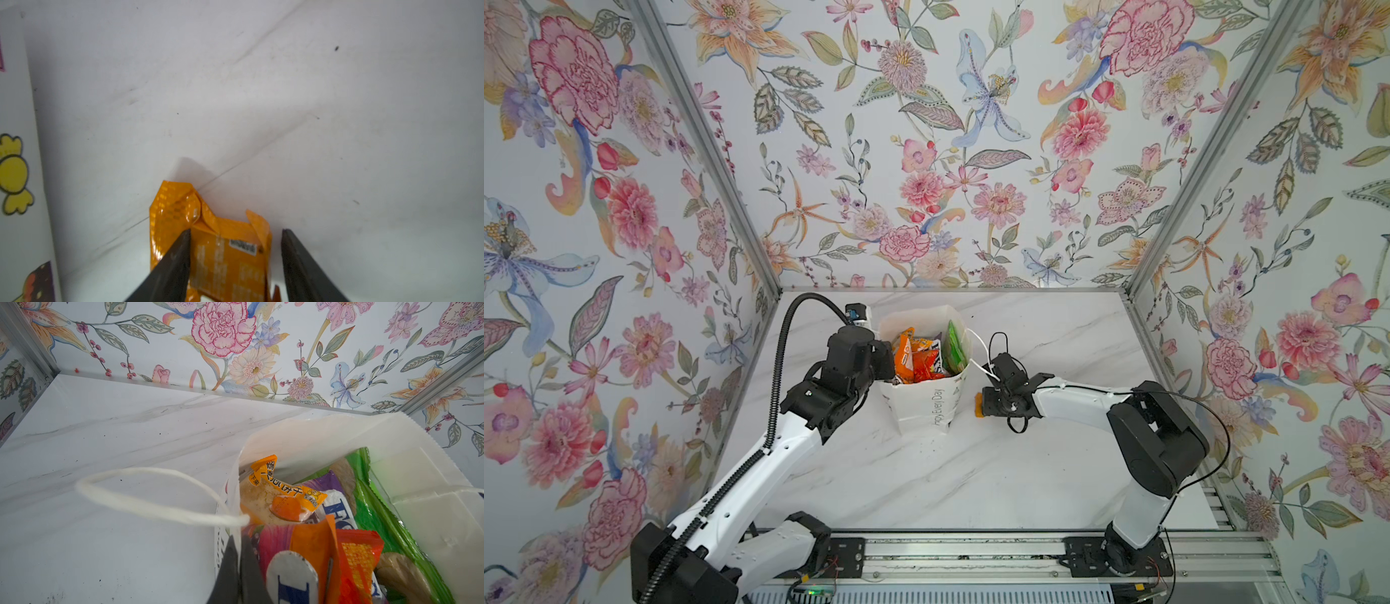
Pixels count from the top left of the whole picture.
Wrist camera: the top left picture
Q: Estimate depth: the small orange sachet located at (209, 248). Roughly is fine.
A: roughly 0.08 m
Q: What's the spatial distance between point (384, 154) and the small orange sachet located at (209, 248)? Roughly is fine.
A: roughly 0.10 m
Q: Estimate the camera's range to point (384, 154). Roughly is fine.
A: roughly 0.09 m
Q: Please give distance of point (375, 192) from point (123, 69). Roughly is fine.
A: roughly 0.16 m
Q: Is it point (155, 242) or point (123, 69) that's farther from the camera?
A: point (123, 69)
Q: distance from camera to point (250, 45)? Roughly is fine.
A: roughly 0.10 m
Q: Say the depth of point (357, 14). Roughly is fine.
A: roughly 0.09 m
Q: Can you estimate how far point (435, 293) is from point (250, 45)? Roughly is fine.
A: roughly 0.15 m
